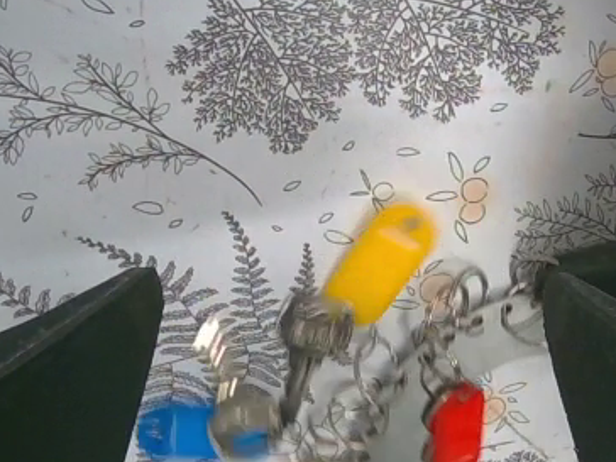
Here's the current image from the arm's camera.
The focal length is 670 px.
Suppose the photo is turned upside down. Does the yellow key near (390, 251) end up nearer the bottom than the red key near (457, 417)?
yes
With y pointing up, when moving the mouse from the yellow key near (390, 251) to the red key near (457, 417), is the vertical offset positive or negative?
negative
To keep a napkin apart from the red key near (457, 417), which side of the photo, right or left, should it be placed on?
left
